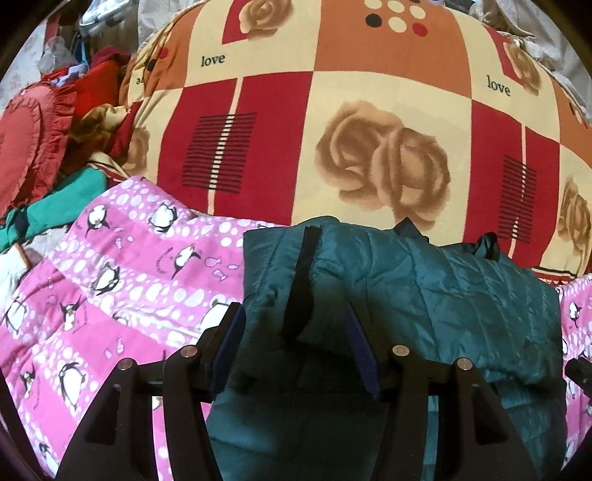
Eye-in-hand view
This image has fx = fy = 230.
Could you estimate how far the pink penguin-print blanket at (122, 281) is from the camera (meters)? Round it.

0.22

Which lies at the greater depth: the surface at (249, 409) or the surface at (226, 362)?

surface at (249, 409)

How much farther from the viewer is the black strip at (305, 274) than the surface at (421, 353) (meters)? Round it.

0.04

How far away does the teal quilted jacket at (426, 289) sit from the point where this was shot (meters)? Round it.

0.16

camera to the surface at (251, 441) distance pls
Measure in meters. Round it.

0.11

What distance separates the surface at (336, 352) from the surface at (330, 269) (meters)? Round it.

0.06

